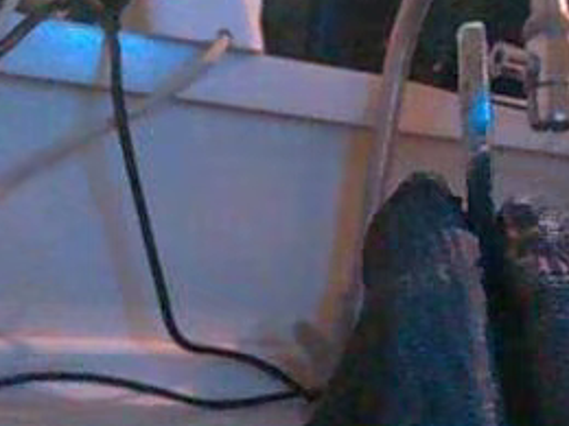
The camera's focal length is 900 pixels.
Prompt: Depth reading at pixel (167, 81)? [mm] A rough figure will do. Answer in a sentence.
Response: The camera is separated from pixel (167, 81) by 541 millimetres.

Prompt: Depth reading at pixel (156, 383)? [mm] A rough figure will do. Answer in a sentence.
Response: The camera is separated from pixel (156, 383) by 593 millimetres.

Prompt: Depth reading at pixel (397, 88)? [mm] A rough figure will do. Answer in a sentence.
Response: The camera is separated from pixel (397, 88) by 547 millimetres.

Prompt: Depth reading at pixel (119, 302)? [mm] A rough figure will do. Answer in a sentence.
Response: The camera is separated from pixel (119, 302) by 590 millimetres.

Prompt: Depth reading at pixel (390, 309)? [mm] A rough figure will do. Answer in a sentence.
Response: The camera is separated from pixel (390, 309) by 73 millimetres.

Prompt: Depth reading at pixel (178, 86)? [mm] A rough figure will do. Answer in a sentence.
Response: The camera is separated from pixel (178, 86) by 538 millimetres.

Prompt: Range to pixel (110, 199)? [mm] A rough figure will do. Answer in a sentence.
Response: The distance from the camera to pixel (110, 199) is 574 millimetres.

